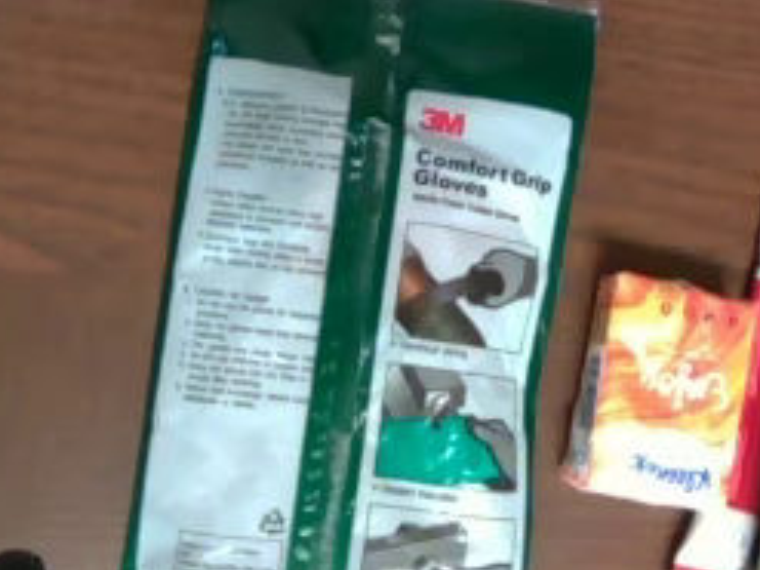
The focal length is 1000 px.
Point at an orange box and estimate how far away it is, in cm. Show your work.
Position in the image: (653, 439)
Edge pixels: (641, 499), (684, 284)
Apparent size = sqrt((684 - 641)**2 + (499 - 284)**2) = 219 px
True size ~ 7.3 cm
Depth = focal length * true size / apparent size = 1000 * 7.3 / 219 = 33.3 cm
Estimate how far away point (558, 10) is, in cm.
36.8
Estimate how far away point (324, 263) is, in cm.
33.6
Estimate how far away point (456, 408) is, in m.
0.34
